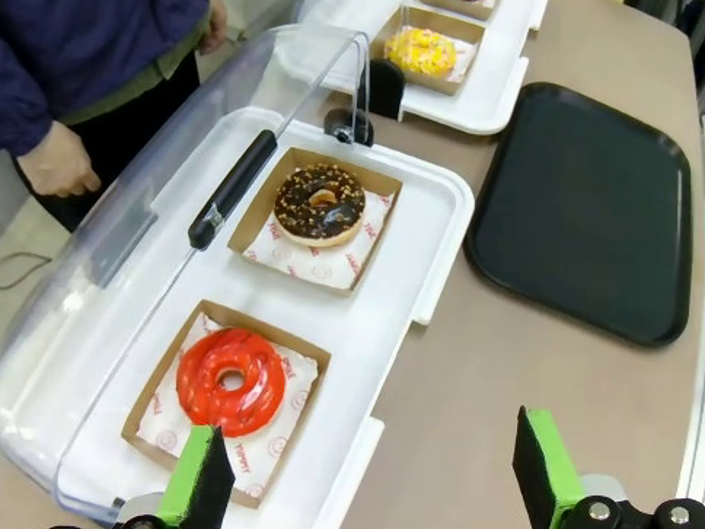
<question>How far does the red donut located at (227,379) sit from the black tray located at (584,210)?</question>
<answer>About 0.430 meters</answer>
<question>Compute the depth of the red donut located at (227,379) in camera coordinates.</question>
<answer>About 0.428 meters</answer>
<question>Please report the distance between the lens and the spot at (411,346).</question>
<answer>About 0.478 meters</answer>
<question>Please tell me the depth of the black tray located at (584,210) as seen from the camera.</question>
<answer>About 0.571 meters</answer>
